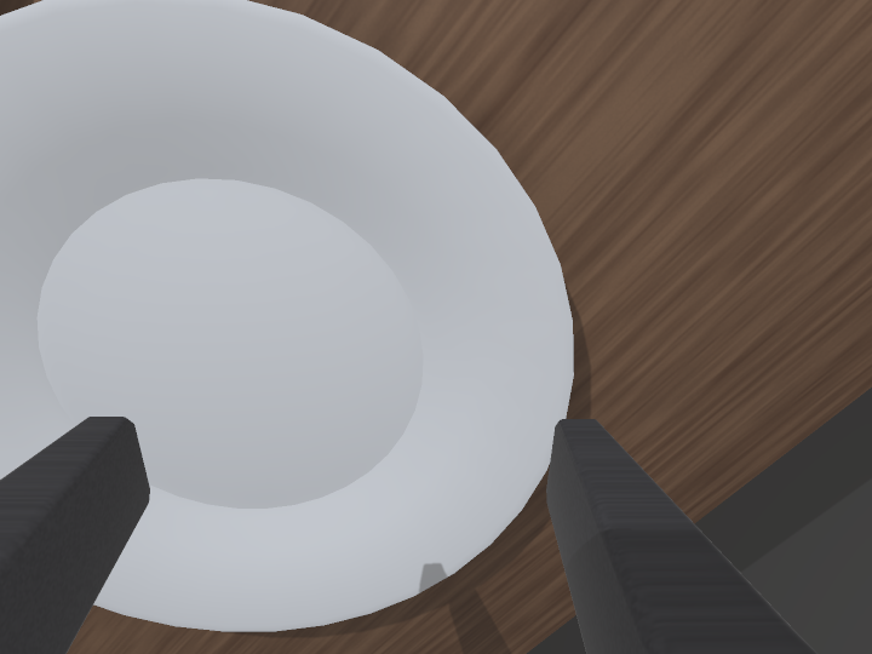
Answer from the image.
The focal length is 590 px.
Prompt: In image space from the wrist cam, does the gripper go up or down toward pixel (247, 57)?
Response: Up

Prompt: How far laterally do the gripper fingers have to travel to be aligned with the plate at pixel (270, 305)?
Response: 0.035m left

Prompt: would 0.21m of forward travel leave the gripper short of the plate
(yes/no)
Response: No

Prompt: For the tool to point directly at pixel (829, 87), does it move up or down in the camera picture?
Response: Up

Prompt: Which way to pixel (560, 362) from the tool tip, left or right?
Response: Right

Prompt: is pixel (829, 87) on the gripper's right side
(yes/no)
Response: Yes

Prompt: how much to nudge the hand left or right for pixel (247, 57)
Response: 0.029m left

